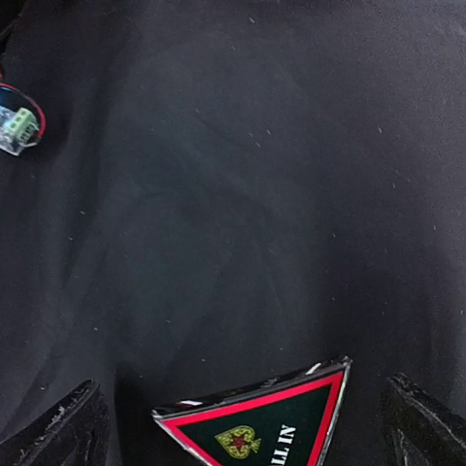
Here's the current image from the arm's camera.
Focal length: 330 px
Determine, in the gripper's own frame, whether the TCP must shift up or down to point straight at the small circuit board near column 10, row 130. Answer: You'd move up.
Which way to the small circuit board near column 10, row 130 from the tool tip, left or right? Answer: From what I can see, left.
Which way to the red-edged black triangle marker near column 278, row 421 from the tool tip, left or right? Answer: From what I can see, right.
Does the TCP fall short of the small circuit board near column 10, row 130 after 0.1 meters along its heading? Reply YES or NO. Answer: NO
